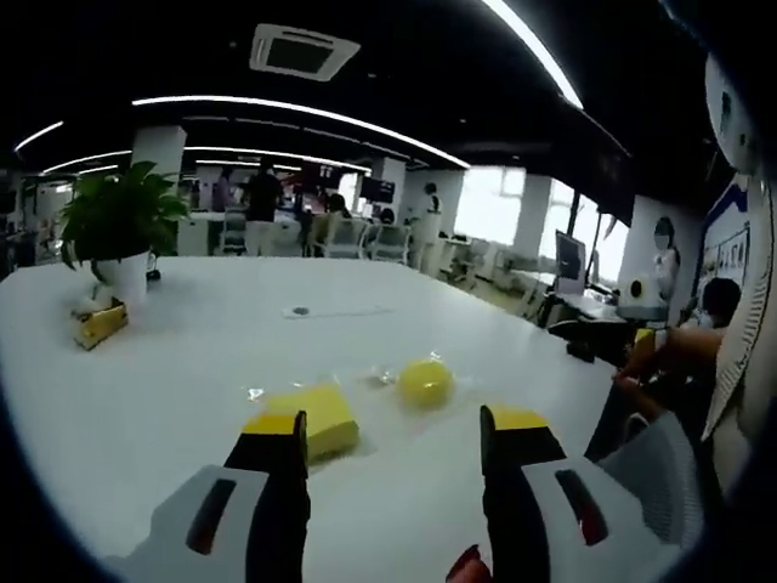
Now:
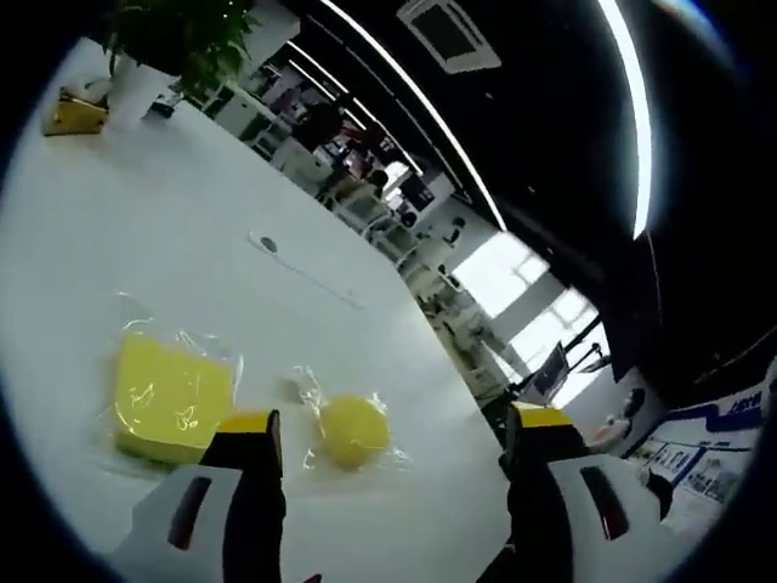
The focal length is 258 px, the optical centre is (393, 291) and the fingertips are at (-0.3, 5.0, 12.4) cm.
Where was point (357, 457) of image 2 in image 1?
[435, 395]
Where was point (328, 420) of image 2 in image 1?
[403, 382]
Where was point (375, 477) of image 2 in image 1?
[458, 405]
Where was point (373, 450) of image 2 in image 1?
[445, 388]
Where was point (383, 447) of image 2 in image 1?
[448, 380]
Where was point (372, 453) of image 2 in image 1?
[447, 390]
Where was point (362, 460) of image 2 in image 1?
[442, 398]
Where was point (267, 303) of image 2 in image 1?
[327, 343]
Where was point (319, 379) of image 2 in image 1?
[389, 364]
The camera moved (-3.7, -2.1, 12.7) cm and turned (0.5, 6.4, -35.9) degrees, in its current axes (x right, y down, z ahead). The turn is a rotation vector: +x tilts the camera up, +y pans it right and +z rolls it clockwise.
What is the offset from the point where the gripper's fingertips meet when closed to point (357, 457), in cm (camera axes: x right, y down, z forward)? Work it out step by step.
Match in image 1: (435, 395)
Lens distortion: too large to triangulate
Depth by eye ≈ 21.7 cm
Right of the camera ≈ -3.6 cm
Down from the camera ≈ 16.6 cm
From the fingertips = (right, down, depth) − fingertips = (-3.6, 16.6, 21.7) − (-0.3, 5.0, 12.4) = (-3.3, 11.6, 9.3) cm
Would the fingertips close on that exact spot? no
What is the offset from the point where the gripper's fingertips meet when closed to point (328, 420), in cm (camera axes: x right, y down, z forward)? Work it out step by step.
Match in image 1: (403, 382)
Lens distortion: too large to triangulate
Depth by eye ≈ 21.8 cm
Right of the camera ≈ -6.2 cm
Down from the camera ≈ 12.3 cm
From the fingertips = (right, down, depth) − fingertips = (-6.2, 12.3, 21.8) − (-0.3, 5.0, 12.4) = (-5.9, 7.3, 9.4) cm
Would the fingertips close on that exact spot? no
